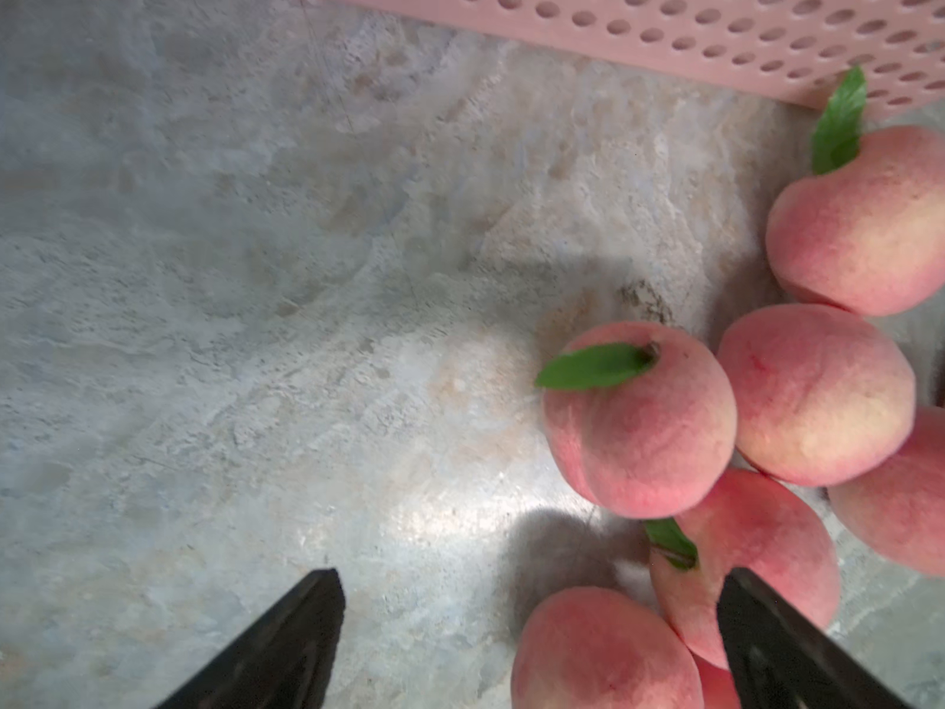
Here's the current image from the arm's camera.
- For the peach at pixel 874,227, what's the left/right correction for the gripper?
a: 13.4 cm right
b: 13.4 cm left
- a
- Do you know how far the fingertips are from the pink basket at pixel 772,48?
a: 20.8 cm
b: 12.9 cm
- a
- How much further along its pointing direction must the tool tip go to reach the level of the peach at pixel 874,227?
a: 9.6 cm
b: 17.5 cm
- a
- In the gripper frame, how far must I translate up or down so I'm aligned with the peach at pixel 874,227?
a: 6.2 cm down
b: 6.2 cm up
- b
